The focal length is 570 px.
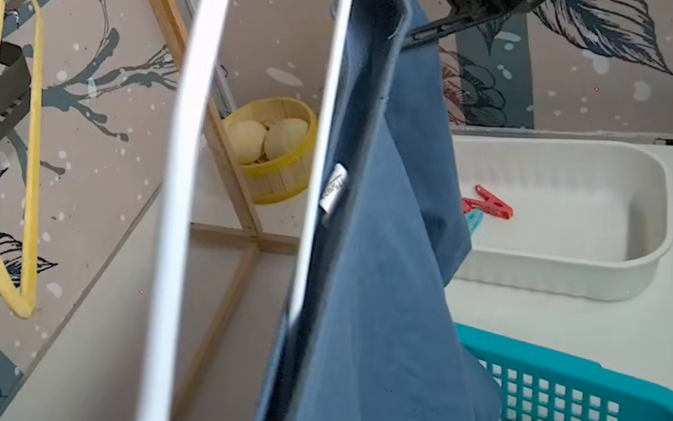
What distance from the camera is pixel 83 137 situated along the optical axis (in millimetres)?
826

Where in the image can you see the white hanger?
(169,225)

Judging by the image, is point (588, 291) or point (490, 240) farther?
point (490, 240)

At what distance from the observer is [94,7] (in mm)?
815

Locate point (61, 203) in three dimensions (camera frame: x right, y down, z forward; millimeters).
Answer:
(-410, -6, 794)

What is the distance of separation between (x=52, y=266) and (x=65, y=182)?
121 mm

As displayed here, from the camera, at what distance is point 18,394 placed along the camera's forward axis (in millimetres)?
697

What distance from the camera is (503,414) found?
55.6 cm

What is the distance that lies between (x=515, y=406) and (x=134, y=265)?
20.39 inches

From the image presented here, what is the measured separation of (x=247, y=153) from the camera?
2.858ft

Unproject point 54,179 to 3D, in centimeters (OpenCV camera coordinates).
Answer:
(-41.6, -4.0, 78.0)

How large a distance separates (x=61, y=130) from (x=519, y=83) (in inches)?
25.59

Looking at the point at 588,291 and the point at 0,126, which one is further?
the point at 588,291

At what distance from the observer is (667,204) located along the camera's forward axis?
2.147 ft

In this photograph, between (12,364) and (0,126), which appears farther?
(12,364)

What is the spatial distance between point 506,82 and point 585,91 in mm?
88

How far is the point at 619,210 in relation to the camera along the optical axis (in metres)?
0.737

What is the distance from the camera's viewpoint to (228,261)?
0.791 metres
